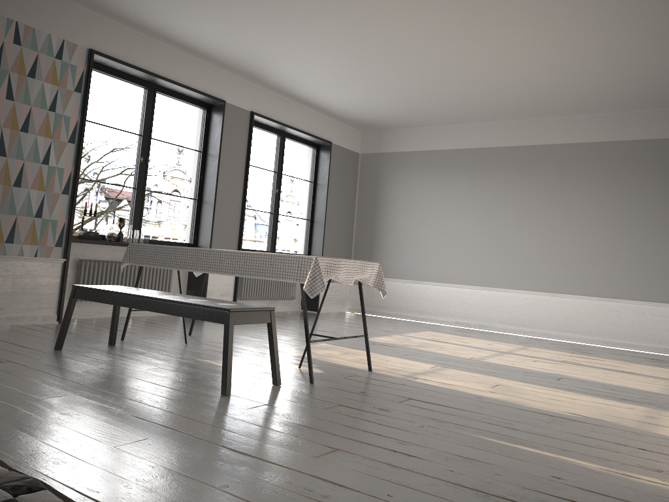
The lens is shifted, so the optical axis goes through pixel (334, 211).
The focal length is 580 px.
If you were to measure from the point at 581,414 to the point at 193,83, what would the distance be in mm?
5243

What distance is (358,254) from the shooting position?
9.47 metres

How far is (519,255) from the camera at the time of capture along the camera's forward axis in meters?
8.00

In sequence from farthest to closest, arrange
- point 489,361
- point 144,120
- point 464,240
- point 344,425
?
point 464,240
point 144,120
point 489,361
point 344,425

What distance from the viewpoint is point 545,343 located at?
7.00 meters

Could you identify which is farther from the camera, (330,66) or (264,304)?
(264,304)

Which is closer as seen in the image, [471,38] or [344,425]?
[344,425]

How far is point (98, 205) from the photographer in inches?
1575

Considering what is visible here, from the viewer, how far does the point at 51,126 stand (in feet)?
17.4

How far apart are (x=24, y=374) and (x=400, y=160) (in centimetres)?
686

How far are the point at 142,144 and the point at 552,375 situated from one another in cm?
469

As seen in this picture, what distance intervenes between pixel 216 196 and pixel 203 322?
1.55 meters

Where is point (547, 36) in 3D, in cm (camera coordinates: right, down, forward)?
(197, -162, 537)

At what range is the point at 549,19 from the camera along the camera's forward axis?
5.02 metres

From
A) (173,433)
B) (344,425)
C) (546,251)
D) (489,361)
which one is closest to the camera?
(173,433)

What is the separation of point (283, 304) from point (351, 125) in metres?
3.06

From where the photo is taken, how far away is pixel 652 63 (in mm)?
5803

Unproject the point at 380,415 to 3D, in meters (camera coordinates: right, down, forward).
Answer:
(0.23, 1.04, 2.94)

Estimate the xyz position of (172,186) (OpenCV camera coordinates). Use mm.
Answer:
(-12698, -1944, 45210)

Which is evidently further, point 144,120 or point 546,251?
point 546,251

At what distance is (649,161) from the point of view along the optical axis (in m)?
7.24

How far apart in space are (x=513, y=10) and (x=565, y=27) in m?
0.59

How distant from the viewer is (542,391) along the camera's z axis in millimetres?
3940
